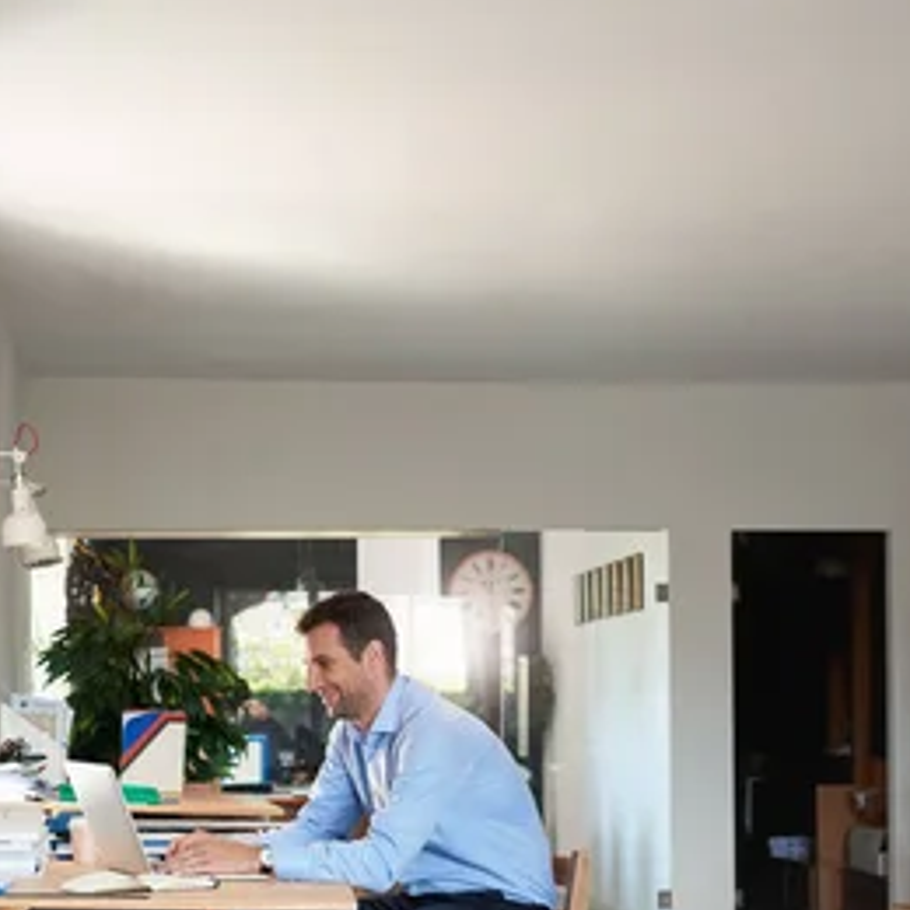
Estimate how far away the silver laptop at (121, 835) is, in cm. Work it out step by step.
Edges: (65, 764), (254, 872)
Real span ≈ 44.3 cm
Span in the image = √((254 - 65)² + (872 - 764)²) = 218 px
Focal length ≈ 1620 px
Distance = focal length · real span / span in the image = 1620 · 44.3 / 218 = 329.2 cm
